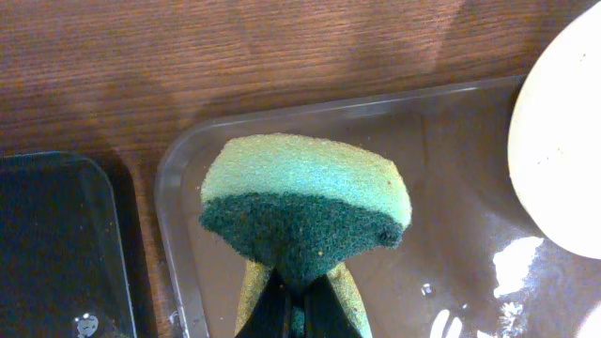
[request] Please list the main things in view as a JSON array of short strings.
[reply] ["black gripper fingers", "soft pale and dark green item", "grey tray", "black object with a rounded corner", "white rounded object", "brown wooden surface"]
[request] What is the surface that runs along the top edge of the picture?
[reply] It is a brown wooden surface with visible grain.
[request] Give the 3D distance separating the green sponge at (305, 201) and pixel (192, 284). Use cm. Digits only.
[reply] 17.3
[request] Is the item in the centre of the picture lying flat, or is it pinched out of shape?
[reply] Pinched out of shape
